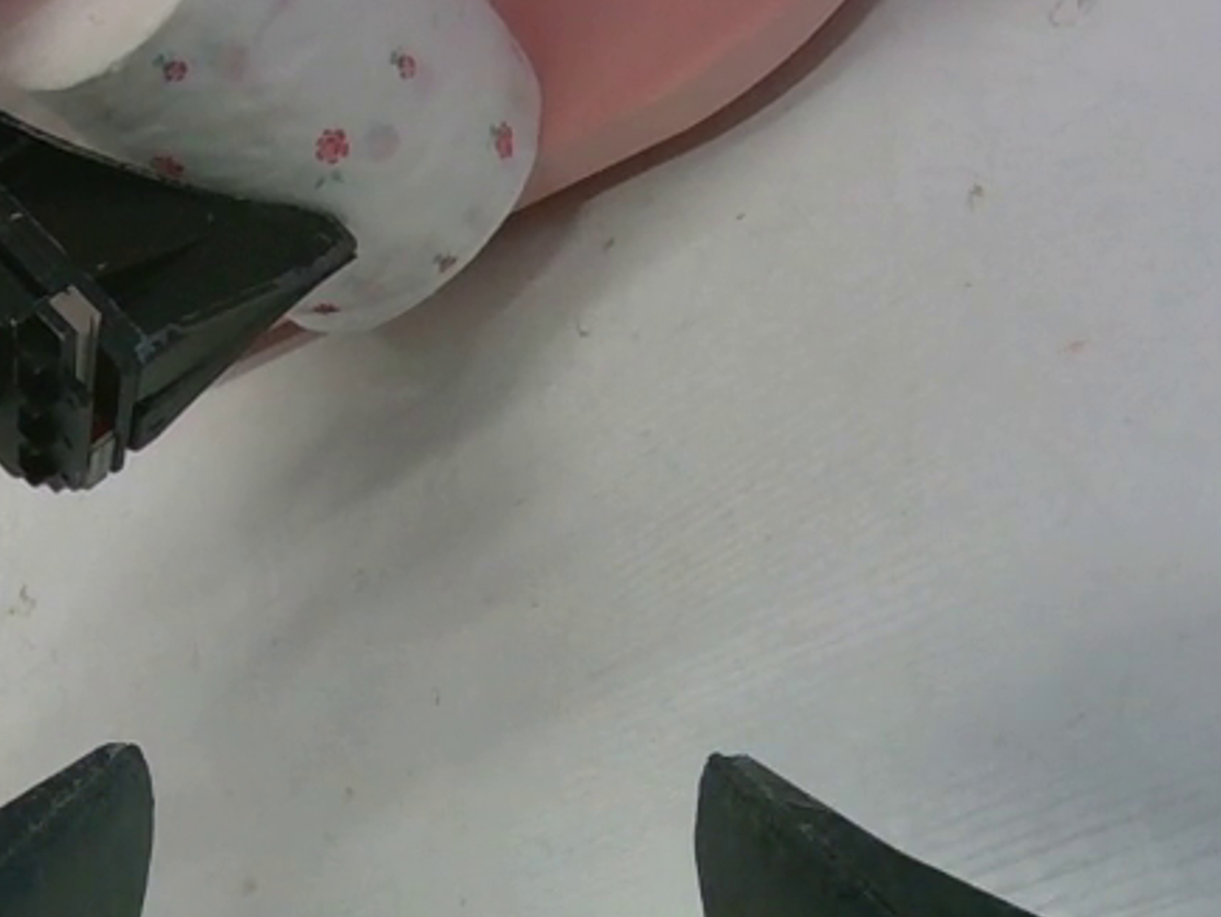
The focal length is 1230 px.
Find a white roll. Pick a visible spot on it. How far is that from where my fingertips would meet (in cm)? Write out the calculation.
Where the fingertips would meet: at (418, 778), depth ≈ 14.9 cm
White roll: at (299, 80), depth ≈ 29.9 cm
Ahead = object depth − fingertip depth = 29.9 − 14.9 = 15.0 cm
Right of the fingertips ≈ -3.2 cm
Down from the fingertips ≈ -15.3 cm
Total distance = √(ahead² + right² + down²) = √(15.0² + (-3.2)² + (-15.3)²) = 21.7 cm
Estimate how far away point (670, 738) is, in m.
0.298
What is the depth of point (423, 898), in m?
0.325
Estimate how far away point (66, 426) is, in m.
0.286
